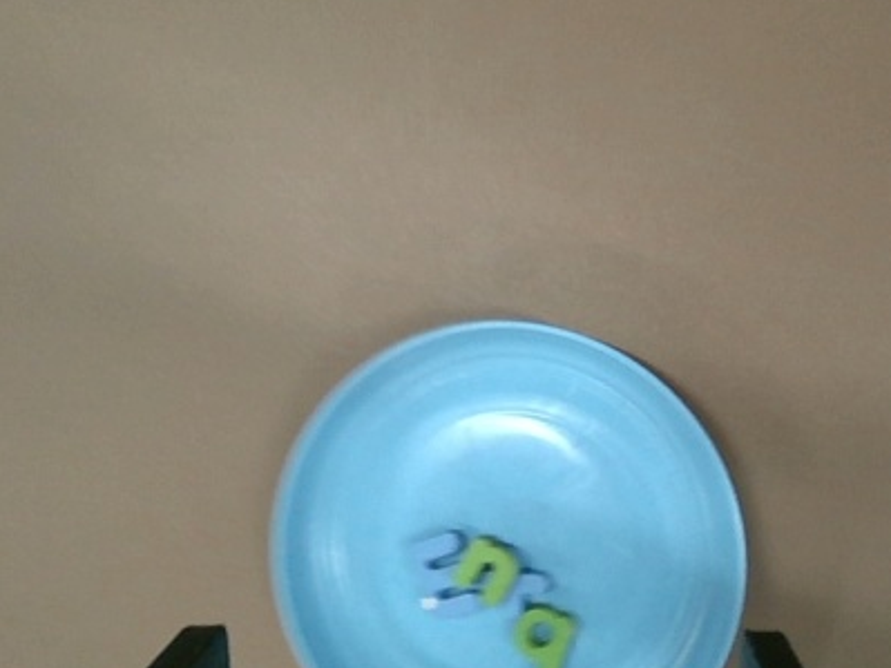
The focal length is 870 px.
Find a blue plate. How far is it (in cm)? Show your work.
Pixel: (510, 537)
Opposite edges: (273, 558), (744, 558)
Span in pixels = 744 − 273 = 471 px
Actual span ≈ 19.8 cm
Depth = focal length × actual span ÷ span in pixels = 870 × 19.8 ÷ 471 = 36.6 cm
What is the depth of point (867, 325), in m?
0.363
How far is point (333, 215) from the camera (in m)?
0.392
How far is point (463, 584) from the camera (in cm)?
37.8
